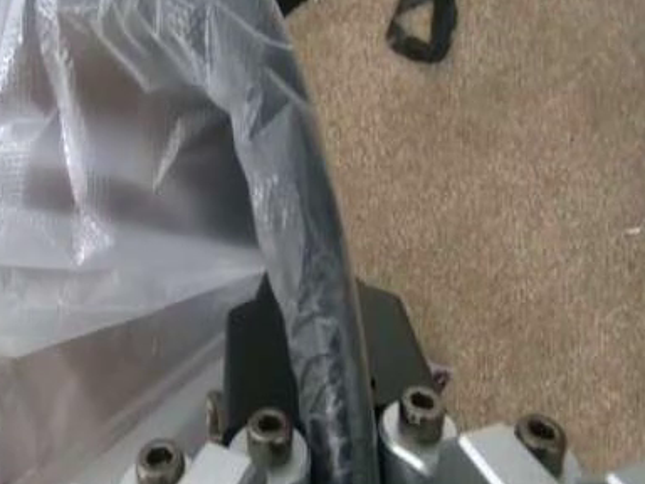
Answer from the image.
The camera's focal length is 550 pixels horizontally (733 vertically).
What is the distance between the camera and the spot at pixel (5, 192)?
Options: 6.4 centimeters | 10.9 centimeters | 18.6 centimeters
10.9 centimeters
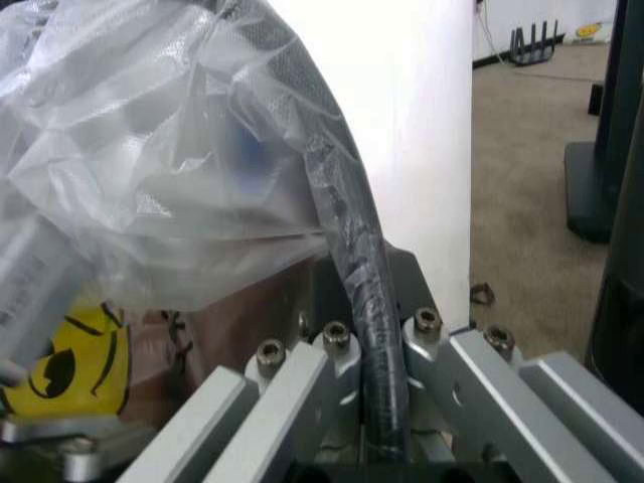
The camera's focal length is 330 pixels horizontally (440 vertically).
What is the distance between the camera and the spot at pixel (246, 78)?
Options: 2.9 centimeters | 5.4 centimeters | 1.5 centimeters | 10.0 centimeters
10.0 centimeters
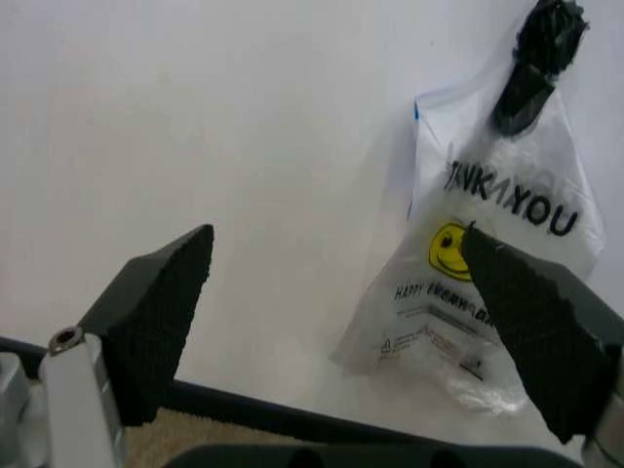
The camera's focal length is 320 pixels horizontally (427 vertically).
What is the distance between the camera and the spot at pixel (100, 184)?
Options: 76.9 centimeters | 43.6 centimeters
43.6 centimeters
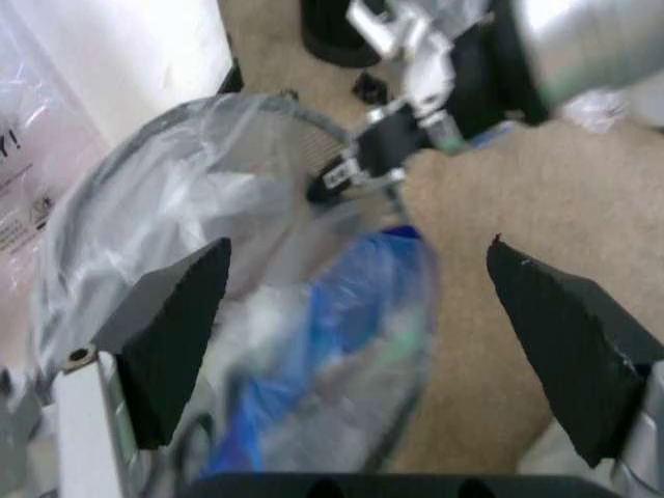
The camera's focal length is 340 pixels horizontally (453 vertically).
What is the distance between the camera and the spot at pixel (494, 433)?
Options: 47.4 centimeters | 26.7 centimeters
47.4 centimeters
